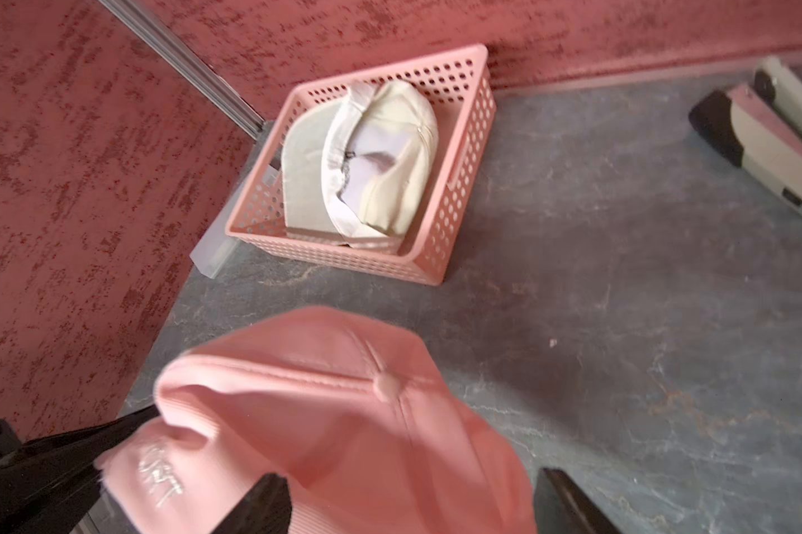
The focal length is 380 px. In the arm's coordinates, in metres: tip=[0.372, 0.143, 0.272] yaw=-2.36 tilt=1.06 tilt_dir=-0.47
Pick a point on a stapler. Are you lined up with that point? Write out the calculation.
Stapler: pixel (765, 124)
Spot straight below the gripper: (570, 503)
Error right in the picture: about 0.201 m
Error up in the picture: about 0.250 m
Picture right, in the arm's axes = (cos(yaw), sin(yaw)) = (cos(-2.36), sin(-2.36)) = (-0.710, -0.704)
Picture up, in the arm's axes = (-sin(yaw), cos(yaw)) = (0.704, -0.710)
Move = error right * picture right + error up * picture up = 0.201 * (-0.710, -0.704) + 0.250 * (0.704, -0.710) = (0.033, -0.319) m
Target = tip + move = (0.372, 0.143) + (0.033, -0.319) = (0.405, -0.176) m
Distance to move = sqrt(0.033^2 + (-0.319)^2) = 0.321 m
Lined up (within 0.02 m)? 0.321 >= 0.02, so no
